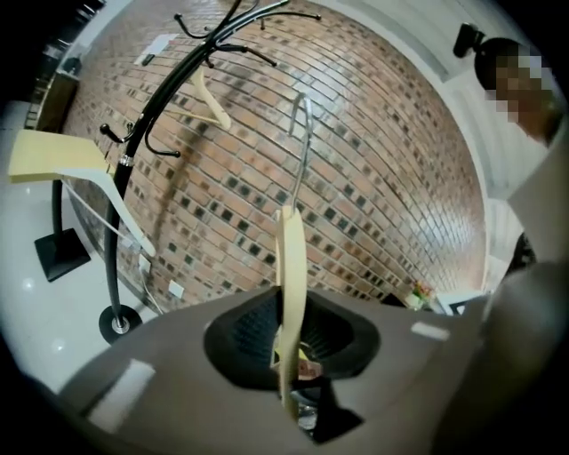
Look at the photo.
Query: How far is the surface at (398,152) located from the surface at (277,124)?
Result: approx. 566mm
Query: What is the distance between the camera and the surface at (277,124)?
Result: approx. 441mm
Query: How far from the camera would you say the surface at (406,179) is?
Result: approx. 512mm
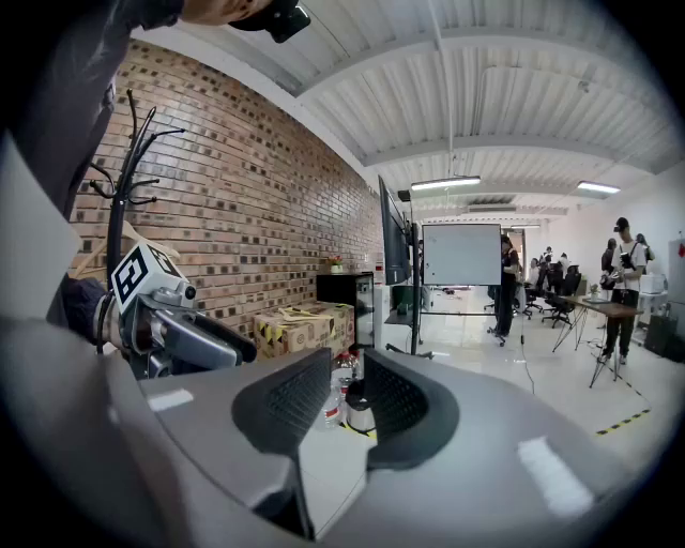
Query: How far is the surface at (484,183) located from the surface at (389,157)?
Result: approx. 2316mm
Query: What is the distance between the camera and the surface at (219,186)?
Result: approx. 721mm
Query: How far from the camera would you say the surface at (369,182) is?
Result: approx. 2518mm
